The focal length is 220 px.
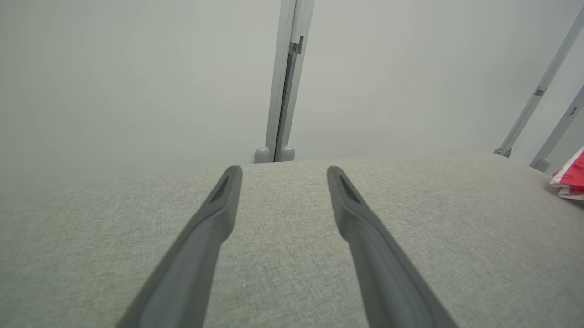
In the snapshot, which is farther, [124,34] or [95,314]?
[124,34]

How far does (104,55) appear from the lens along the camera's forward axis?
1.194 ft

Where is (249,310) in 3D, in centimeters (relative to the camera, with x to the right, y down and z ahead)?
(-2.4, 8.7, 12.3)

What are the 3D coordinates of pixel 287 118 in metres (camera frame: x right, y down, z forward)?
(-0.012, -0.095, 0.557)

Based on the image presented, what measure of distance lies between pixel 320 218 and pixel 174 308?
0.16 metres

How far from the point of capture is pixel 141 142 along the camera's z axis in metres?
0.45

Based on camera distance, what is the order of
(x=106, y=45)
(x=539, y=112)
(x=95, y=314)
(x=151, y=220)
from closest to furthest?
(x=95, y=314)
(x=151, y=220)
(x=106, y=45)
(x=539, y=112)

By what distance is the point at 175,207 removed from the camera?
20.1 cm

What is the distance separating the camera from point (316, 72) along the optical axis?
529 mm

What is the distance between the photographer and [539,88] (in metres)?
0.85

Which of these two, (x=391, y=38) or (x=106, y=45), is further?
(x=391, y=38)

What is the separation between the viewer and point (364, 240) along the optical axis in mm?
67

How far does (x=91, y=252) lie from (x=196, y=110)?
364 mm

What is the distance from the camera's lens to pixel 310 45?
0.49 meters

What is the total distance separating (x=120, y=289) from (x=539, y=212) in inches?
16.36

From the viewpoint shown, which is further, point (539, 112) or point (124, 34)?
point (539, 112)

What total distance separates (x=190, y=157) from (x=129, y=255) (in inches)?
15.22

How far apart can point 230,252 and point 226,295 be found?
3.1 cm

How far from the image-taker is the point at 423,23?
56.7 cm

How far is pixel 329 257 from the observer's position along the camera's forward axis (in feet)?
0.53

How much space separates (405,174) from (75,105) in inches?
21.87

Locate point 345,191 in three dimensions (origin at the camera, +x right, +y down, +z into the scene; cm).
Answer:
(2.2, 1.4, 9.0)

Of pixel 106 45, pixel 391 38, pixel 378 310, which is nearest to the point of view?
pixel 378 310
